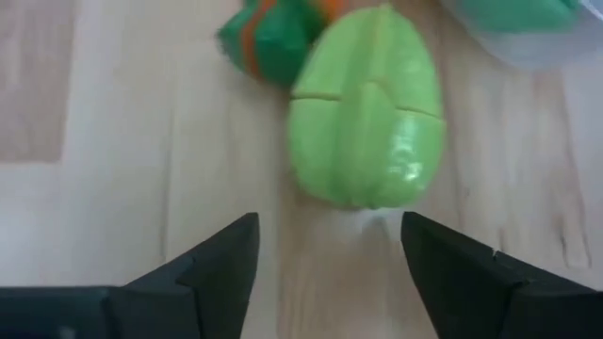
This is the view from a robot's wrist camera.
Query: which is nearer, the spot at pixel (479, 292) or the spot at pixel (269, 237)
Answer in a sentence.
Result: Weighing the spot at pixel (479, 292) against the spot at pixel (269, 237) for camera distance, the nearer is the spot at pixel (479, 292).
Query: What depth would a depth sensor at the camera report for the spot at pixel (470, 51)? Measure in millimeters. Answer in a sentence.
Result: The range from the camera to the spot at pixel (470, 51) is 141 mm.
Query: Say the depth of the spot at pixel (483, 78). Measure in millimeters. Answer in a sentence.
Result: In camera coordinates, the spot at pixel (483, 78) has a depth of 139 mm.
